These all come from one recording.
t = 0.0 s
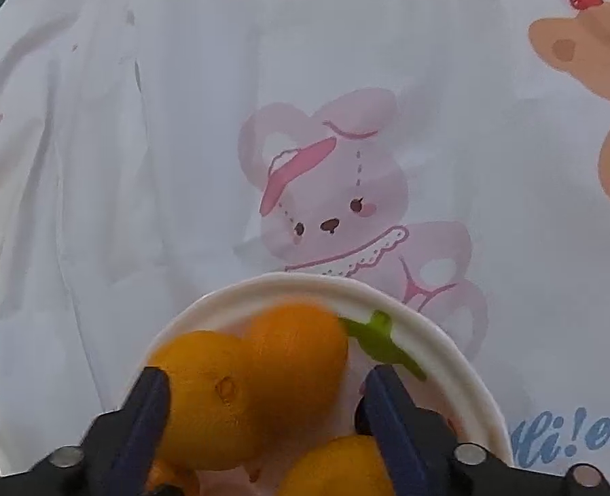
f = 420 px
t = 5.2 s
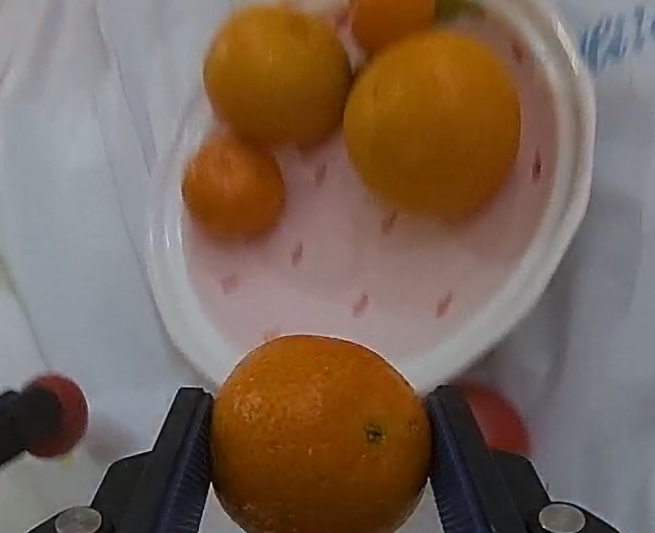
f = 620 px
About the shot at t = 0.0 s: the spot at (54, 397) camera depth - 234 mm.
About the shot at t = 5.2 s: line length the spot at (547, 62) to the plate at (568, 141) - 33 mm.
